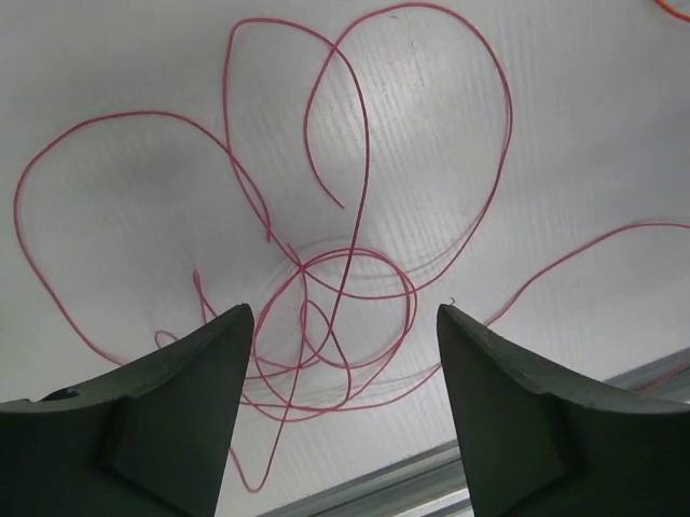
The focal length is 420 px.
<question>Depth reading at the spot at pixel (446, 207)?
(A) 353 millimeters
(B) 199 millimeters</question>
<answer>(B) 199 millimeters</answer>
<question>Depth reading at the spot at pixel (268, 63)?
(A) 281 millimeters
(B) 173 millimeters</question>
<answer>(B) 173 millimeters</answer>
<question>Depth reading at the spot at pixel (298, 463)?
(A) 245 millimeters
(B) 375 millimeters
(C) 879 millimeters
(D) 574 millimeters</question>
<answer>(A) 245 millimeters</answer>
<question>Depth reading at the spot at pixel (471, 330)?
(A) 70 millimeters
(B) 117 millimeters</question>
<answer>(B) 117 millimeters</answer>
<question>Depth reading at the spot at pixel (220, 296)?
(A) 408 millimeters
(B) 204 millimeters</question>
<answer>(B) 204 millimeters</answer>
